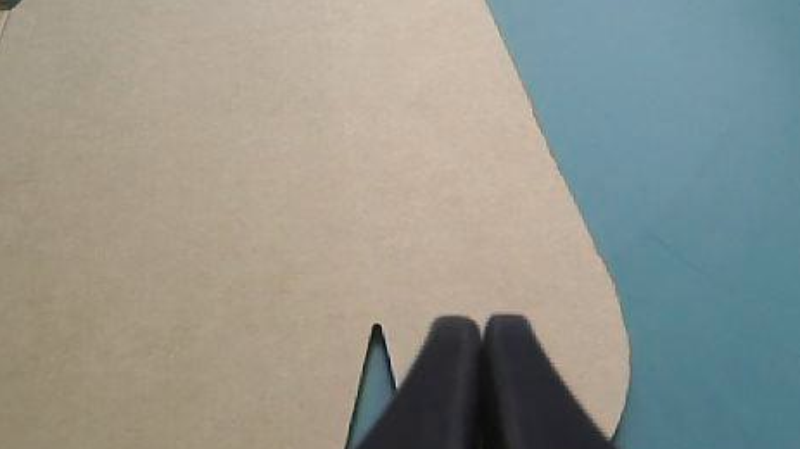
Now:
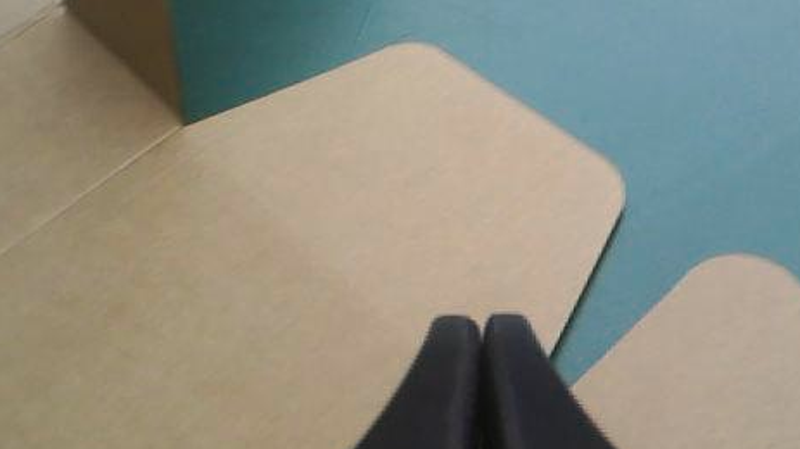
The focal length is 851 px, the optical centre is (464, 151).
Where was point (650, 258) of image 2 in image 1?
hidden
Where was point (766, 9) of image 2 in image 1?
[557, 167]
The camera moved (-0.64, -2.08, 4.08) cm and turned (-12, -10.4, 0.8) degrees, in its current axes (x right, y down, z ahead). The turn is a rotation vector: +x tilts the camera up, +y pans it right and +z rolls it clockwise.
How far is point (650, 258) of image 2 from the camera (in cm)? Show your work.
Same point in image 1: hidden, so can't triangulate
Depth by eye ≈ 29.4 cm
